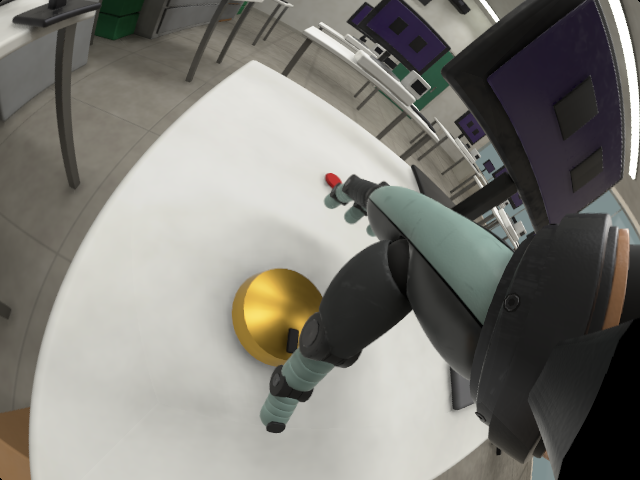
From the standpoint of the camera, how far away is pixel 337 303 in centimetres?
8.2

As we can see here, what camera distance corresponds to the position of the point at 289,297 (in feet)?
0.555

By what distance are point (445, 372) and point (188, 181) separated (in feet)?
1.317

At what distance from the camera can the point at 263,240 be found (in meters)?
0.212

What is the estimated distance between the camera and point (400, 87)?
1.343 metres

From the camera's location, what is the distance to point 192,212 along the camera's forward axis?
0.180 metres

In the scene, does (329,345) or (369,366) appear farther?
(369,366)

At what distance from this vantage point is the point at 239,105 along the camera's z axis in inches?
11.41

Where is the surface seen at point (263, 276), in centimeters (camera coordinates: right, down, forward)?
(-4.2, 2.7, 17.2)

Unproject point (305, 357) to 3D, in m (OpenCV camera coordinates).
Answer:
(-0.006, 0.049, 0.091)

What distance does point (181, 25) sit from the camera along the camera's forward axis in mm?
1533

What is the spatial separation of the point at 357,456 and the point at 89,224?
1075 mm

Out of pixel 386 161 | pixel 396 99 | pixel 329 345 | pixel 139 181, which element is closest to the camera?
pixel 329 345

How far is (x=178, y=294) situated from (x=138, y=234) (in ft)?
0.181

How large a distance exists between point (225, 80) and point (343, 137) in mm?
242

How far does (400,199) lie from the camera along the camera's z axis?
9.3cm

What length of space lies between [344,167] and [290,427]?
35.0cm

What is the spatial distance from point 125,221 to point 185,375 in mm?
119

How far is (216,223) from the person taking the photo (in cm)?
19.0

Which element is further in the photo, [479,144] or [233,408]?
[479,144]

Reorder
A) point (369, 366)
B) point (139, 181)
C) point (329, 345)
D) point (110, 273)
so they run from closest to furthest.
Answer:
point (329, 345) → point (110, 273) → point (139, 181) → point (369, 366)

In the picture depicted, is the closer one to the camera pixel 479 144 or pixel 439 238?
pixel 439 238

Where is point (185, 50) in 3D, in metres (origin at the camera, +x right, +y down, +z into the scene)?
(-1.264, -1.780, 1.503)
